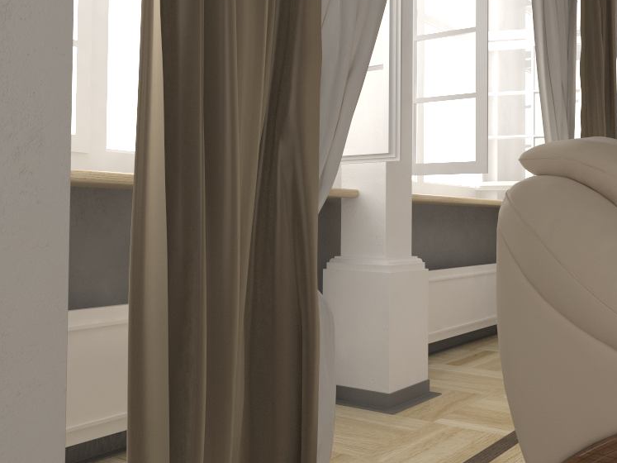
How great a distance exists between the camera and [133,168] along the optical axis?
93.2 inches

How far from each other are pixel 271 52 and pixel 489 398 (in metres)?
1.83

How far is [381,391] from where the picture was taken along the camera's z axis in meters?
2.68

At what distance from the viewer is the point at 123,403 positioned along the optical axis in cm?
208

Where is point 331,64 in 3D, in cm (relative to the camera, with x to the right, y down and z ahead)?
(6, -42, 183)

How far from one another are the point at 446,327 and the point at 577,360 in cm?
218

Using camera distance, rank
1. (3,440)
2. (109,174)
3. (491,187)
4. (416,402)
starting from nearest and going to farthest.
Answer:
(3,440) → (109,174) → (416,402) → (491,187)

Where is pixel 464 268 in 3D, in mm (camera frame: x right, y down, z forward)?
(829, 195, 3877)

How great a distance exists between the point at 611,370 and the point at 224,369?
79 centimetres

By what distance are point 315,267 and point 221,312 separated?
1.06ft

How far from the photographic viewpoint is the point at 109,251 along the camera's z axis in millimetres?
2166

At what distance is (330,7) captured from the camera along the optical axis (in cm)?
188

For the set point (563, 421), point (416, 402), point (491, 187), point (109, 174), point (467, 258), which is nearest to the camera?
point (563, 421)

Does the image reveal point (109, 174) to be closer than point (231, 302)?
No

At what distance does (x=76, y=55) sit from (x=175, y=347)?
1.21m

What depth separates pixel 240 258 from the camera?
4.81ft

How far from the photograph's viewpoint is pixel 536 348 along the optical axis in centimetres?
161

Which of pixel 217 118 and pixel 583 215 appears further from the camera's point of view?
pixel 583 215

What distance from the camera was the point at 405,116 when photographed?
2.83 m

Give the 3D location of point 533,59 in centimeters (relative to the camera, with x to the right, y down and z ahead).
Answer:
(135, -104, 434)

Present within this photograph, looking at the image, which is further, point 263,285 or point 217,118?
point 263,285

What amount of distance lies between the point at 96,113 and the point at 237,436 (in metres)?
1.17

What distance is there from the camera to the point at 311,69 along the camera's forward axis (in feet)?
5.32
